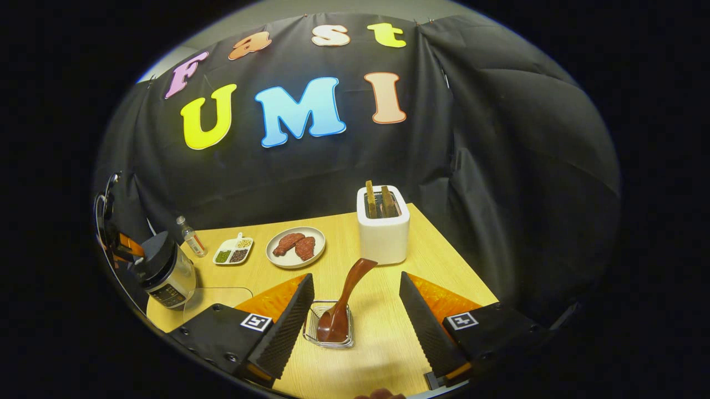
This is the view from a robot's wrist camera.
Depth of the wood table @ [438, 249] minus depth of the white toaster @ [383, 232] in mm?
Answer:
76mm
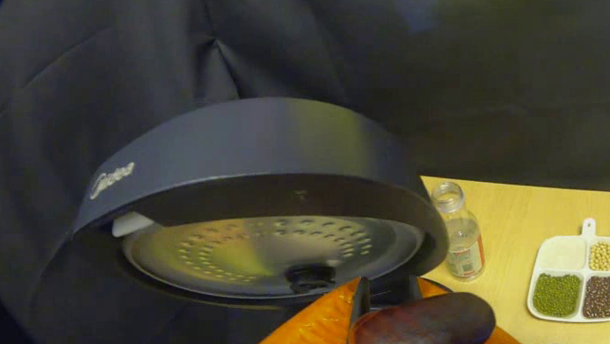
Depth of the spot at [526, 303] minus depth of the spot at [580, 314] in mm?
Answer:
74mm
